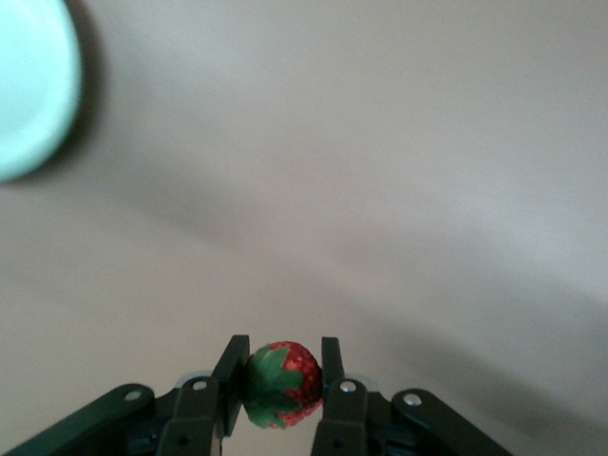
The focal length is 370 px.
* **camera depth of the surface at <561, 15>:** 27.5 centimetres
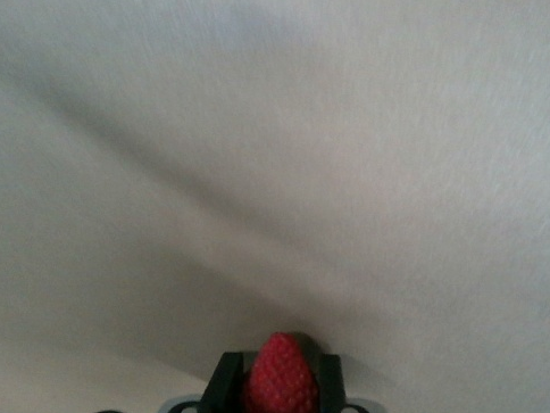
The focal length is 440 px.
* **camera depth of the surface at <538, 33>:** 12.2 centimetres
